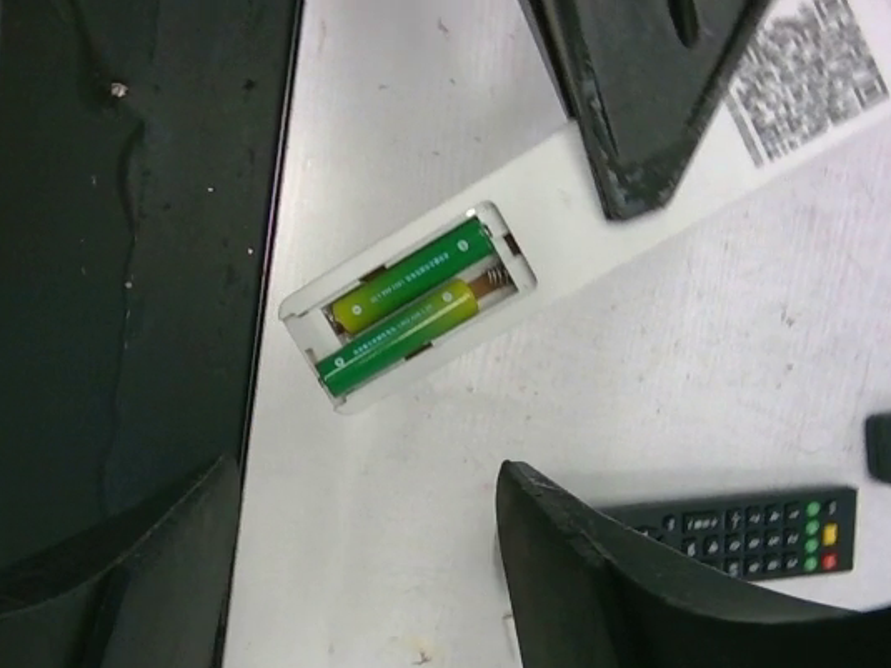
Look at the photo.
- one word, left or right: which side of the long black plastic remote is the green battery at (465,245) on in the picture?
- Left
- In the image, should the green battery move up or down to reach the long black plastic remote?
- Down
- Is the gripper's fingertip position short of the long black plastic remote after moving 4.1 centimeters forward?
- Yes
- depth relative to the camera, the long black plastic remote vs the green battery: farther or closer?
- Farther
